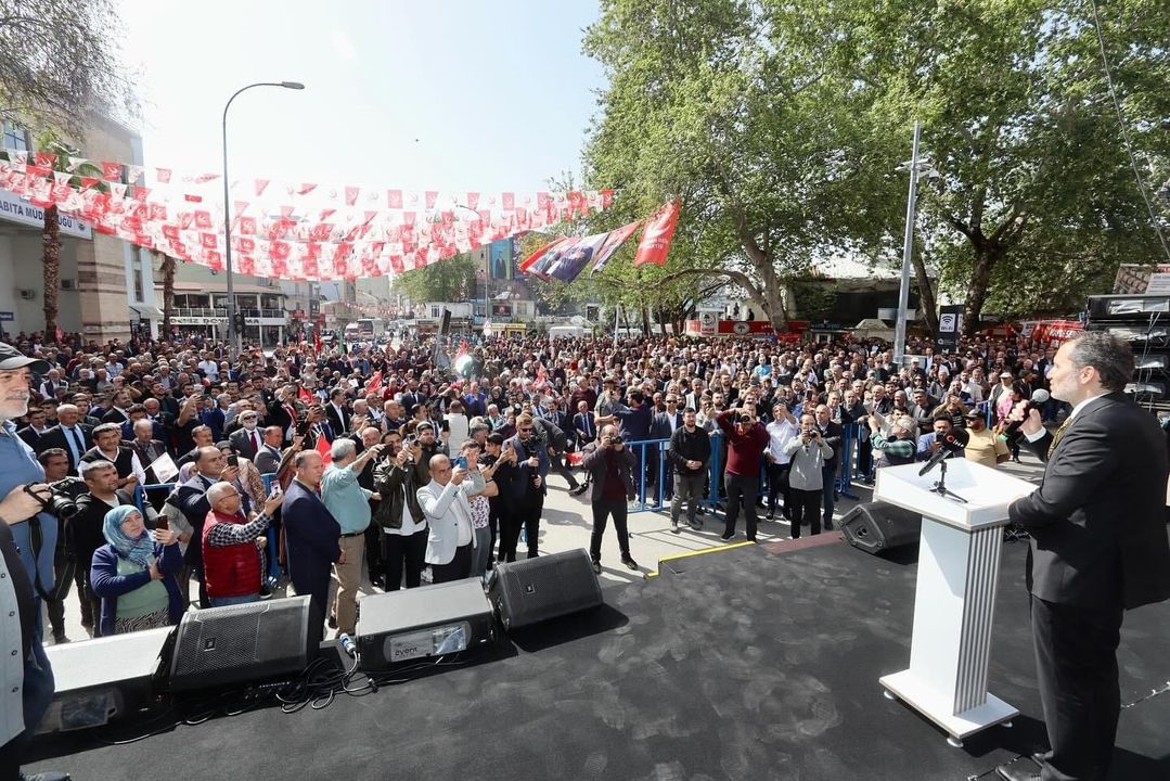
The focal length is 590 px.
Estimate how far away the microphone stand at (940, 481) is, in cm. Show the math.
Endpoints: (939, 452), (957, 502)
Actual size ~ 24.9 cm
Size in the image = sqrt((957 - 939)**2 + (502 - 452)**2) = 53 px
Depth = focal length * actual size / size in the image = 590 * 24.9 / 53 = 277.2 cm
